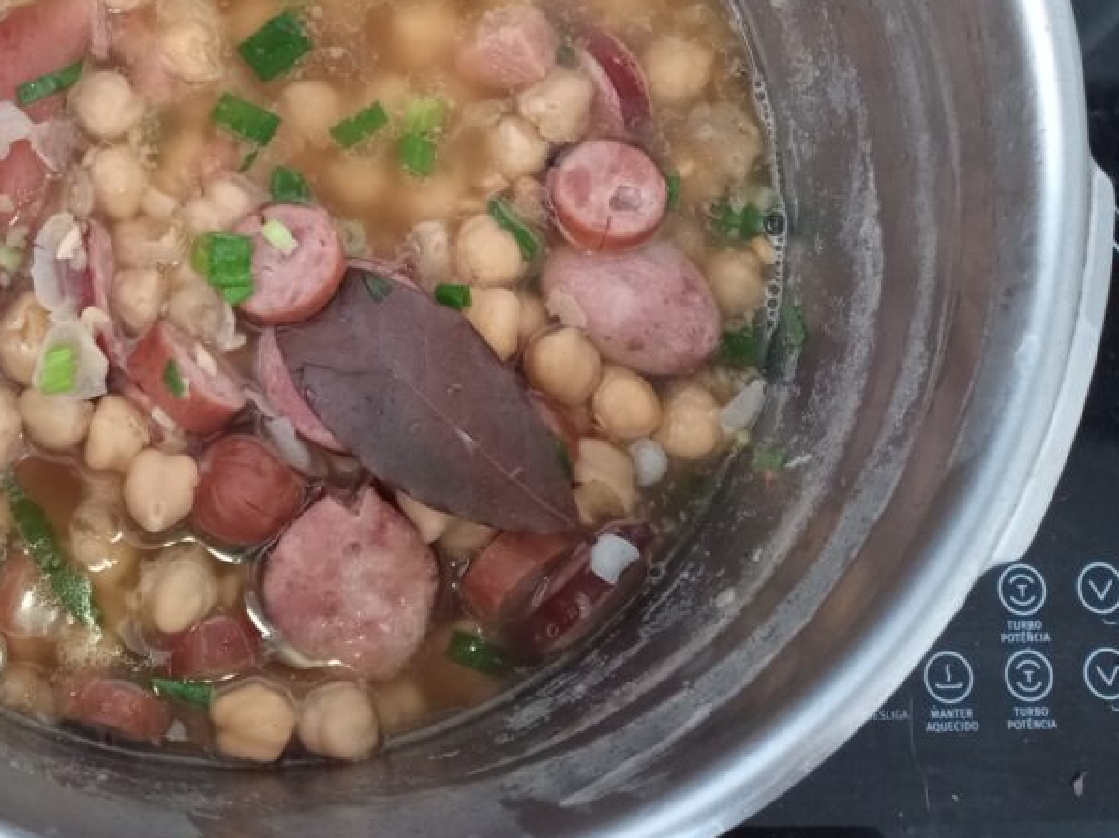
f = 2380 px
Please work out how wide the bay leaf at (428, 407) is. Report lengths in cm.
3.2 centimeters
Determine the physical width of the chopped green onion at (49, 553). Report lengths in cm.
0.6 centimeters
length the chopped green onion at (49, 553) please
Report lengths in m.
0.033 meters
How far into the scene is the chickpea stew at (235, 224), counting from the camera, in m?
0.459 meters
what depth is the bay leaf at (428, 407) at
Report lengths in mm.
442 millimeters
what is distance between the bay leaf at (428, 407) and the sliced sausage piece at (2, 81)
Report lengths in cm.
10.4 centimeters
